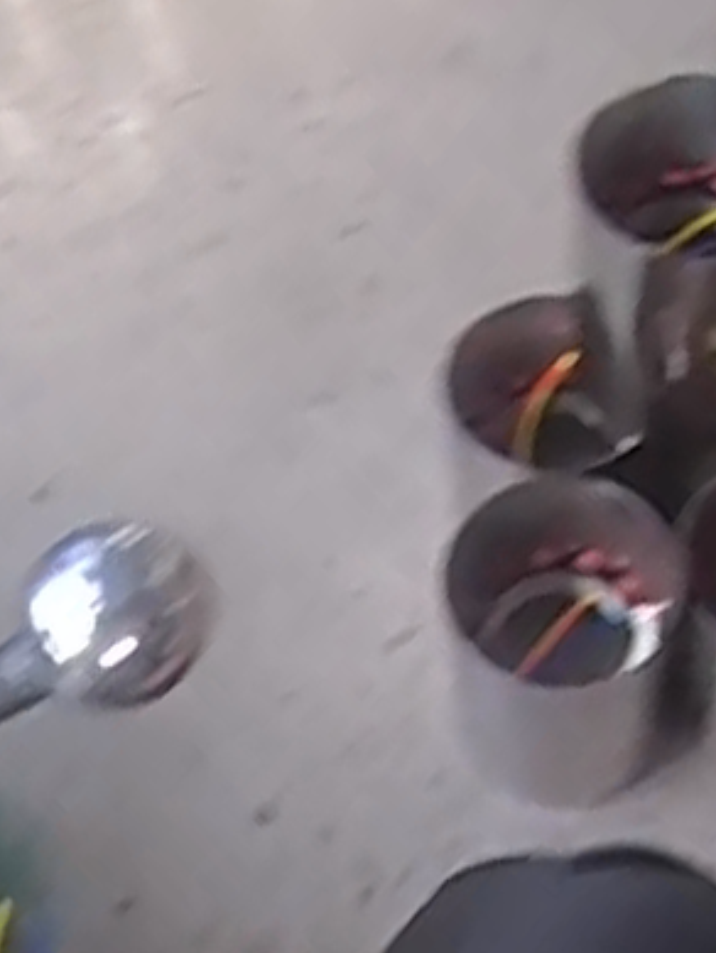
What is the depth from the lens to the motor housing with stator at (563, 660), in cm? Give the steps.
Edges: (563, 474), (563, 808)
Actual size across the view ≈ 18.2 cm
Size in the image = 808 - 474 = 334 px
Focal length ≈ 1630 px
Depth = focal length · actual size / size in the image = 1630 · 18.2 / 334 = 88.8 cm
